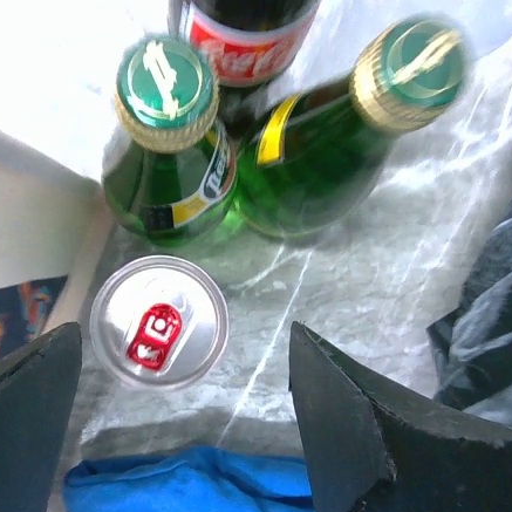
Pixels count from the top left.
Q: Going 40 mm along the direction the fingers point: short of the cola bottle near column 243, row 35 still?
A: yes
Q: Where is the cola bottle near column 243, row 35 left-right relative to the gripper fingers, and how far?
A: right: 20 mm
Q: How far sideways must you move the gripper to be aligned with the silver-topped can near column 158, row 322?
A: left: 10 mm
